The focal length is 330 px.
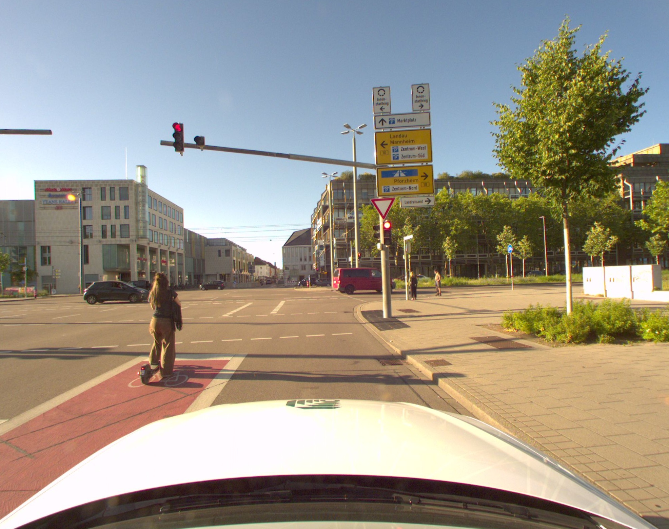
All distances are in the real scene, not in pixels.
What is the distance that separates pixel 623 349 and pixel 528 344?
4.32 feet

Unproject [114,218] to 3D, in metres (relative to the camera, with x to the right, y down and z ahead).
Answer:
(-41.28, -8.49, 58.58)

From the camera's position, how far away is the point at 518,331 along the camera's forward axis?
25.6 feet

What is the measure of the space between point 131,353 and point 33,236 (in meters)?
72.1

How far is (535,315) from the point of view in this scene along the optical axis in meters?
7.34

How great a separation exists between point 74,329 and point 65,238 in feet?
208

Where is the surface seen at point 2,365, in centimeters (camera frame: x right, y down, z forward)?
(-586, 177, 529)

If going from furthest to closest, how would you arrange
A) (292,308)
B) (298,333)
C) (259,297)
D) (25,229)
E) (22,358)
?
(25,229)
(259,297)
(292,308)
(298,333)
(22,358)

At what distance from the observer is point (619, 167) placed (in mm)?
7471

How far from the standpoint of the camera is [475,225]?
198 feet

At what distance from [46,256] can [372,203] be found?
232 ft

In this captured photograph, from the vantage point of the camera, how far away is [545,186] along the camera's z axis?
26.1 ft

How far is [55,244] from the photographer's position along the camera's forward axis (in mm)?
56569

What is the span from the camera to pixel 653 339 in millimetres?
6264

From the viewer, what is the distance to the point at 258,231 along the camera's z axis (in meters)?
36.4

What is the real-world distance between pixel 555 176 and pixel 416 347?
16.0ft

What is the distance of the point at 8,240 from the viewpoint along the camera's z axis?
55446 millimetres

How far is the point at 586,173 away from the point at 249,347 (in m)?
8.14

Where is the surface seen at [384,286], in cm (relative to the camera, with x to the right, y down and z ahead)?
(366, 164, 2514)

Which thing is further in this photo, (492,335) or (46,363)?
(492,335)

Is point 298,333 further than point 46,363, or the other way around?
point 298,333

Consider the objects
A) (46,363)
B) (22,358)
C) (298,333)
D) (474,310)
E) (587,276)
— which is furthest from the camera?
(587,276)

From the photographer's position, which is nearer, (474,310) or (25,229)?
(474,310)
